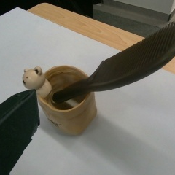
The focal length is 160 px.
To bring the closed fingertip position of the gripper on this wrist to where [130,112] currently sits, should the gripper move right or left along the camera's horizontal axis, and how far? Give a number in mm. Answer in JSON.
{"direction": "right", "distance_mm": 53}

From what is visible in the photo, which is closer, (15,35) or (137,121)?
(137,121)

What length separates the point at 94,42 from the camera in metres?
0.374

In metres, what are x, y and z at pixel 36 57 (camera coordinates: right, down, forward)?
(-0.113, -0.066, 0.363)

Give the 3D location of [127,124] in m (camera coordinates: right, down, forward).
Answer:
(0.064, 0.057, 0.243)

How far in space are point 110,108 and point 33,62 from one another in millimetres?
201

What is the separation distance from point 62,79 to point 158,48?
0.164 m

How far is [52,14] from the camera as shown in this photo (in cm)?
52.0

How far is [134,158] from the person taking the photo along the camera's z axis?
212 millimetres

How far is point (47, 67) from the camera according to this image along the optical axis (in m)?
0.341

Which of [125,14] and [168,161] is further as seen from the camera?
[125,14]

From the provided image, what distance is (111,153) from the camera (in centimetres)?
22.0

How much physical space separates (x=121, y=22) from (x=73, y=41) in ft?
4.298

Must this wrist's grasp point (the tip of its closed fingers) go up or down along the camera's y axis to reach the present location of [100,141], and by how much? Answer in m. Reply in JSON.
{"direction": "down", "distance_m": 0.073}

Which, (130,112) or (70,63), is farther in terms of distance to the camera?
(70,63)

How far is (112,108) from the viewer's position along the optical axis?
0.863ft

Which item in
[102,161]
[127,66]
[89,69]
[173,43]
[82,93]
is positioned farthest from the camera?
[89,69]

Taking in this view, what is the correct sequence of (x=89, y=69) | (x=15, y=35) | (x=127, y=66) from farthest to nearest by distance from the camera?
(x=15, y=35)
(x=89, y=69)
(x=127, y=66)

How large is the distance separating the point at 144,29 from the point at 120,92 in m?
1.354

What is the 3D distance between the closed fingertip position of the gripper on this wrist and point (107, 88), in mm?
26

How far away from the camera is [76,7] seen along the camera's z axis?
4.531 ft

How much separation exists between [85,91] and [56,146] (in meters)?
0.110

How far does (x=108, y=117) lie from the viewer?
254mm

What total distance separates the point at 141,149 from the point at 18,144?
19.0cm

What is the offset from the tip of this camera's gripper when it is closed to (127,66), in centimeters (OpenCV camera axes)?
(1.4, -2.4, 1.4)

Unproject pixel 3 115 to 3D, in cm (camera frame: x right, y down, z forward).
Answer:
(-3.3, 1.1, 6.6)

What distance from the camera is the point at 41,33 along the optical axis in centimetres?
42.0
